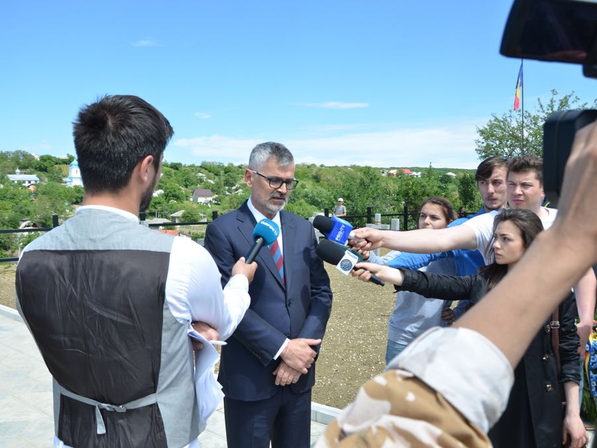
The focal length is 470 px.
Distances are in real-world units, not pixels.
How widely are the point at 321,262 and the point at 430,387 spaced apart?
2.72 meters

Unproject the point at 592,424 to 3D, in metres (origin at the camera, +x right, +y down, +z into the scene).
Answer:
(2.42, 1.65, 3.86)

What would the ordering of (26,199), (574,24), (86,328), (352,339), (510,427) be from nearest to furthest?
(574,24)
(86,328)
(510,427)
(352,339)
(26,199)

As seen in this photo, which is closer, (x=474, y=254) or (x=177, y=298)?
(x=177, y=298)

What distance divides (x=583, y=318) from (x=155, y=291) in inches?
101

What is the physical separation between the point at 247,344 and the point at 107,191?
4.64 ft

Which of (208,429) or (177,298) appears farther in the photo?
(208,429)

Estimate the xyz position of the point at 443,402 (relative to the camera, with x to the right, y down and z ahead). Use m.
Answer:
(0.17, 0.20, 0.53)

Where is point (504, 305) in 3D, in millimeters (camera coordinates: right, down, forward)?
(247, 97, 560)

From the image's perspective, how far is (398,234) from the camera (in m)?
2.64

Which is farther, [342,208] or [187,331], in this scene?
[342,208]

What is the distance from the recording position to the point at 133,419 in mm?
1676

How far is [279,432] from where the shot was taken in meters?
3.00

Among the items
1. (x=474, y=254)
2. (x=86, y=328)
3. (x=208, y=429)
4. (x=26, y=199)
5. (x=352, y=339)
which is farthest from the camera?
(x=26, y=199)

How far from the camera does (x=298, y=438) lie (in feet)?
9.82

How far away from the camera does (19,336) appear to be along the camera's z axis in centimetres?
688

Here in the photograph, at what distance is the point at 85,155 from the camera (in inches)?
66.3

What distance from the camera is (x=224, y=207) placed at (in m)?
56.4

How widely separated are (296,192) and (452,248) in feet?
187

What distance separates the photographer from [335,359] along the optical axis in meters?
6.07

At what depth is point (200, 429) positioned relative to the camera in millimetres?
1888

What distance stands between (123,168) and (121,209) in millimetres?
153

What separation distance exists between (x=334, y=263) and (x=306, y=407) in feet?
3.17
